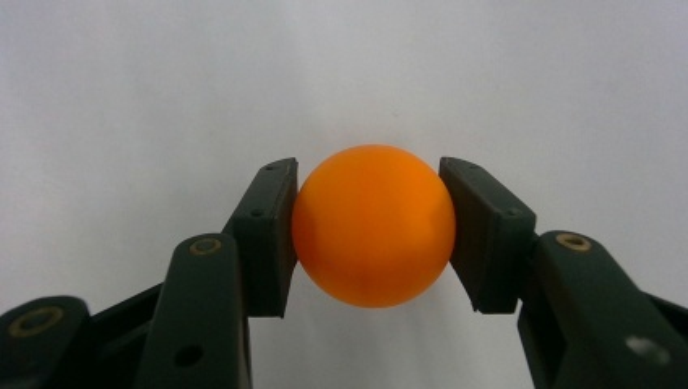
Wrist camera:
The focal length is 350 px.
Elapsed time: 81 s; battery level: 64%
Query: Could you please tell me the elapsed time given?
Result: 81 s
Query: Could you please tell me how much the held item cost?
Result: Can't tell from the photo
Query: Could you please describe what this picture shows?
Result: A smooth orange ball is held between the two dark fingers of a gripper, against a plain whitish background.
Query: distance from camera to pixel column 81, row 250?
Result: 0.14 m
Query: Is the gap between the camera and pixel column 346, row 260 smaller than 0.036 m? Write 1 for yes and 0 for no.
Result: 0
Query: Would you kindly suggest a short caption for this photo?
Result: Orange ball in a gripper
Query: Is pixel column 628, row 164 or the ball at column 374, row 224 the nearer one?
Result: the ball at column 374, row 224
